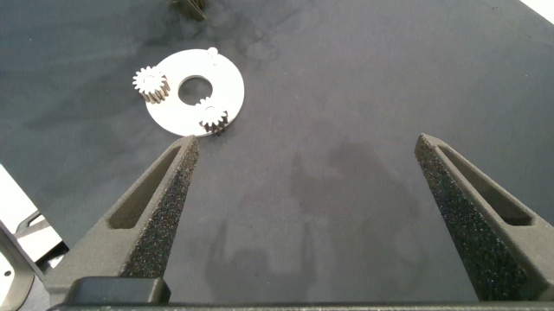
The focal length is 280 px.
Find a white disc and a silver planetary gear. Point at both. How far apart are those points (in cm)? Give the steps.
White disc: pixel (191, 64), depth ≈ 40.7 cm
Silver planetary gear: pixel (151, 80), depth ≈ 38.0 cm
Offset across the image ≈ 5.6 cm
Depth offset = 40.7 − 38.0 = 2.7 cm
Distance = √(offset across the image² + depth offset²) = √(5.6² + 2.7²) = 6.2 cm
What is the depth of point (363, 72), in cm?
43.7
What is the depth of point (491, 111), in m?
0.43
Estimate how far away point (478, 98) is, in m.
0.44
